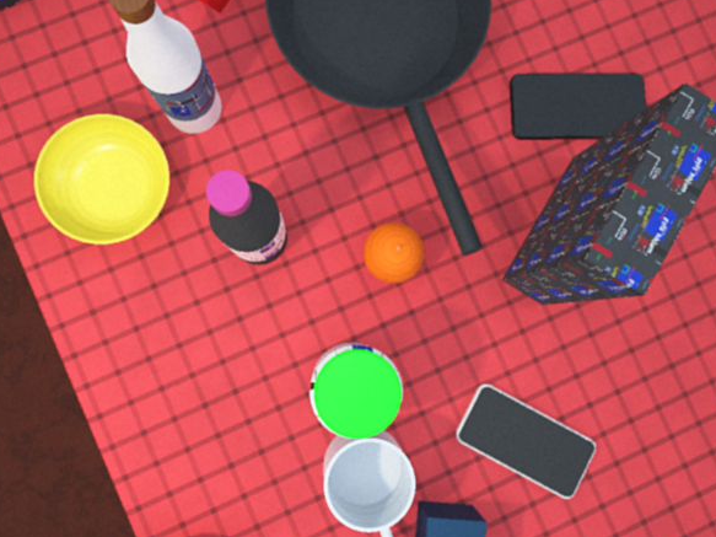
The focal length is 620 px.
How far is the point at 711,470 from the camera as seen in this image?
67.5 cm

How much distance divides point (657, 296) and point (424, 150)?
1.023 feet

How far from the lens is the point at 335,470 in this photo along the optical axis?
646 mm

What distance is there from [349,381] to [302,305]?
0.146 m

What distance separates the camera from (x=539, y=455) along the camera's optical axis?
0.657 m

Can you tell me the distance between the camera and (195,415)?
2.122ft

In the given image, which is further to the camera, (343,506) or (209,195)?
(343,506)

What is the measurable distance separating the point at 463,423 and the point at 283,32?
1.506 ft

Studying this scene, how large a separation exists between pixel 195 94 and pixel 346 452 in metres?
0.391

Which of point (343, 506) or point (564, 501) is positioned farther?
point (564, 501)

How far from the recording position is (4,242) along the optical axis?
1310 millimetres

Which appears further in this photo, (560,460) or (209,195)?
(560,460)

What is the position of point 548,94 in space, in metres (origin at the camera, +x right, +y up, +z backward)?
(0.213, 0.195, -0.695)

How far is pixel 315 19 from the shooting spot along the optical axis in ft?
2.266

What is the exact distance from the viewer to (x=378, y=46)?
692 millimetres

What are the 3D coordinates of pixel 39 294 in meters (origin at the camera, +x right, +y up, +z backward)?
(-0.335, -0.027, -0.649)

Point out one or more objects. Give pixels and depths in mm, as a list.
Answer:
- bottle [246, 218]: 476 mm
- mug [369, 483]: 647 mm
- phone [574, 105]: 695 mm

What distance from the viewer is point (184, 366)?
65.1cm
